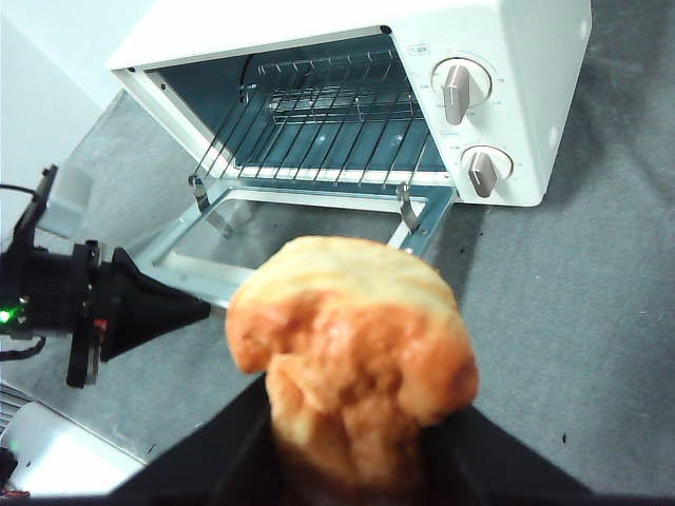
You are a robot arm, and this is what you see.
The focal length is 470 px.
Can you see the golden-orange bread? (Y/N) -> Y
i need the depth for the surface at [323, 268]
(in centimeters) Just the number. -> 9
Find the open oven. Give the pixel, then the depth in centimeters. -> [527, 95], 29 centimeters
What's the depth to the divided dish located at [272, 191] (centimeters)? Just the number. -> No divided dish visible
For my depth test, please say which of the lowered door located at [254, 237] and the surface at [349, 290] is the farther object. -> lowered door located at [254, 237]
